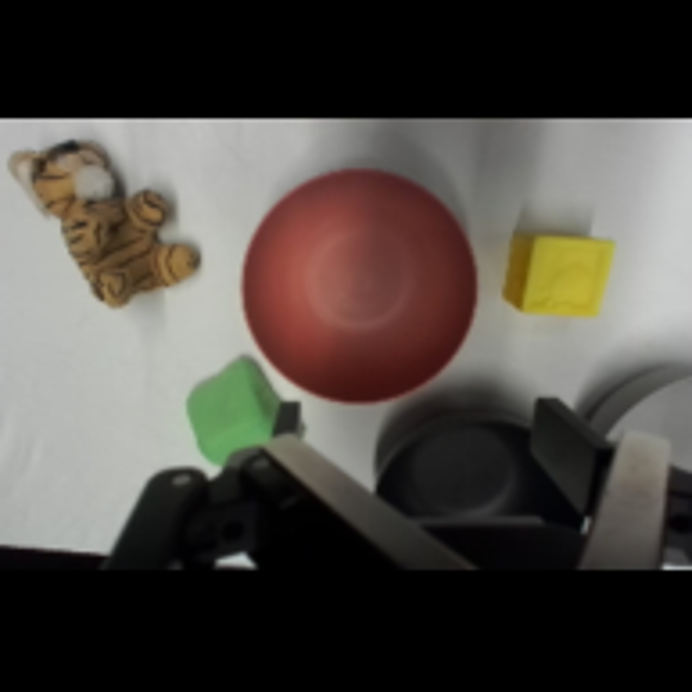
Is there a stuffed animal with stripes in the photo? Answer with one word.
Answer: Yes
Depth to the cube at 561,274, please. Use centimetres.
Answer: 32.4
Could you estimate how far the tiger at 105,220 is from the camera, in centimetres?
Answer: 30.7
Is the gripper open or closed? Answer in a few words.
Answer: The gripper is open.
From where the camera sits, does the table at 37,410 lie nearer than the bowl at 360,285? (Y/N)
Answer: N.
the depth at the spot at pixel 288,184, in centimetres?
Answer: 35.9
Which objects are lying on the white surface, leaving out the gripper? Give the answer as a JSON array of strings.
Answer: ["tiger plush toy", "red bowl", "yellow block", "green block", "black bowl", "round grey object"]
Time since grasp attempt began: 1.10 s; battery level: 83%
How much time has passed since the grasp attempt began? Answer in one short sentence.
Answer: 1.10 s have passed since the grasp attempt began.
